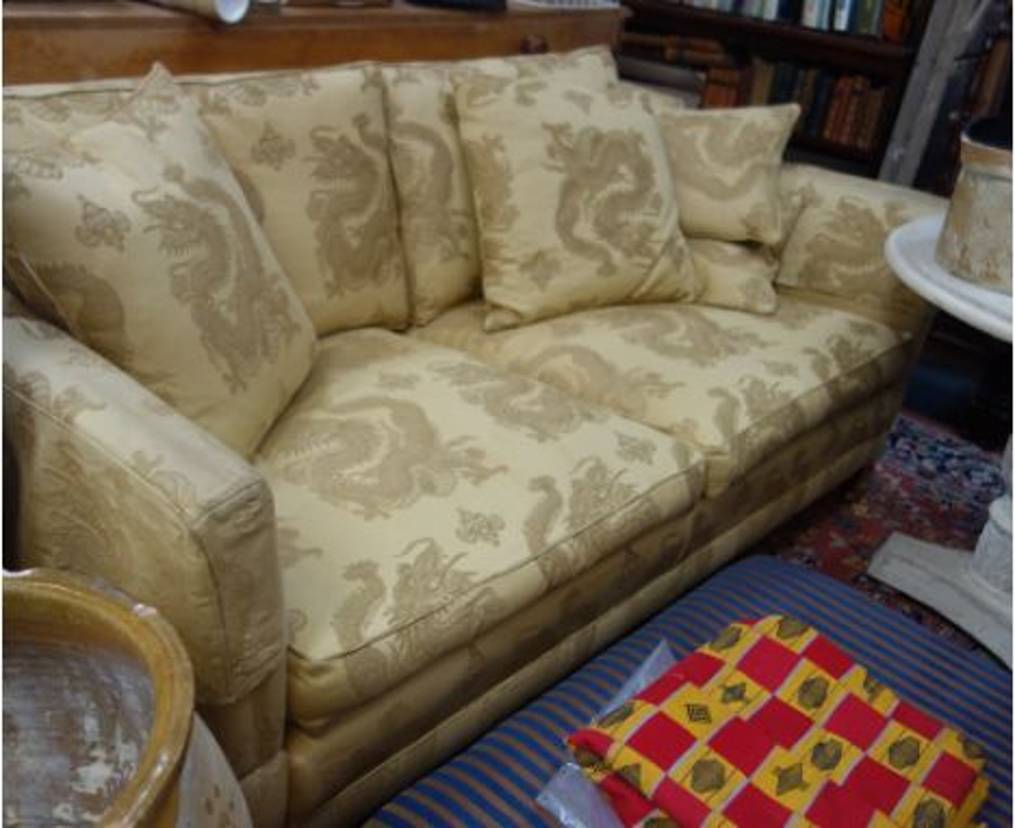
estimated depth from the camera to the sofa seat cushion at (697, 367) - 268 cm
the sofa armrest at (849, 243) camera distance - 302 cm
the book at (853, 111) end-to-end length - 20 cm
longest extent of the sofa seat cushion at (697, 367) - 88 cm
